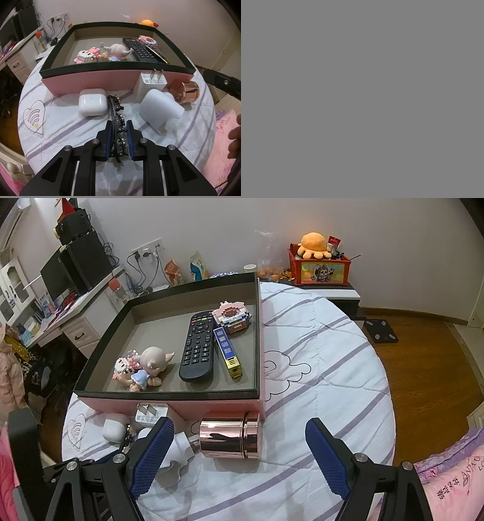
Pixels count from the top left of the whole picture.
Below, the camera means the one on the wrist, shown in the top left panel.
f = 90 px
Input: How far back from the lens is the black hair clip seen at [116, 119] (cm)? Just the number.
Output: 12.1
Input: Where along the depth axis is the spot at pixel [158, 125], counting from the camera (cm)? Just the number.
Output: 10.7
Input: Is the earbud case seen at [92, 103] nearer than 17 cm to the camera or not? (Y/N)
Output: Y
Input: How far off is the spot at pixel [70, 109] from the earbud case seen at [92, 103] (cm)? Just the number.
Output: 4.1
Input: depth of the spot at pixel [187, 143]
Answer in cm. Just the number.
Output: 11.4
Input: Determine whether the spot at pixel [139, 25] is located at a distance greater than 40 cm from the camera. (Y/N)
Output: N
